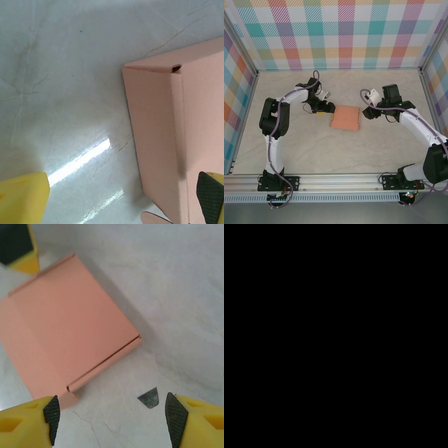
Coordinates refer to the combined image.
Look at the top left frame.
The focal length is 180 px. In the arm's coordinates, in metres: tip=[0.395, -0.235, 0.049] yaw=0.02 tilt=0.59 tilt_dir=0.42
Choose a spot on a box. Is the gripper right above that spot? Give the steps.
Box: at (218, 126)
Where the gripper would land: (99, 158)
Gap right in the image ≈ 0.054 m
Gap up in the image ≈ 0.024 m
Image right, in the arm's axes = (cos(yaw), sin(yaw)) = (cos(0.02), sin(0.02)) = (1.000, 0.020)
Image up, in the arm's axes = (-sin(yaw), cos(yaw)) = (-0.020, 1.000)
Move = gap right × image right + gap up × image up = 0.054 × (1.000, 0.020) + 0.024 × (-0.020, 1.000) = (0.054, 0.025) m
Goal = tip + move = (0.395, -0.235) + (0.054, 0.025) = (0.449, -0.210) m
Distance to move = √(0.054² + 0.025²) = 0.060 m
Lined up (within 0.02 m)? 0.060 ≥ 0.02, so no
